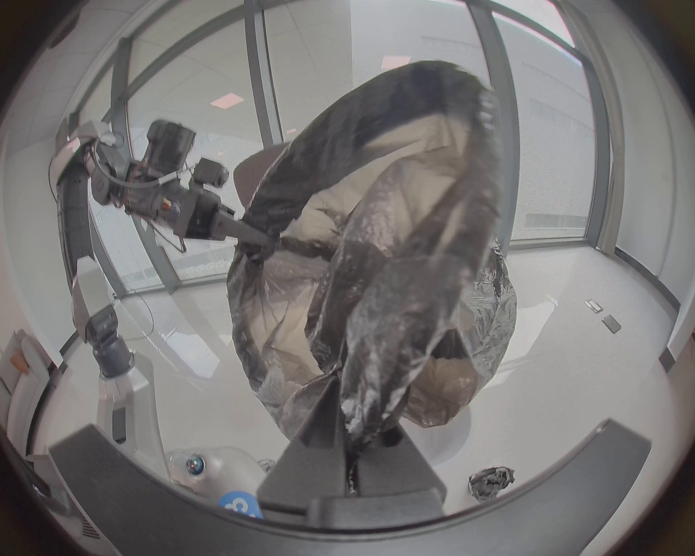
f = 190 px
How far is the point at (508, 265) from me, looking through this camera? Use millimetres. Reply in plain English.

It's about 1060 millimetres away.

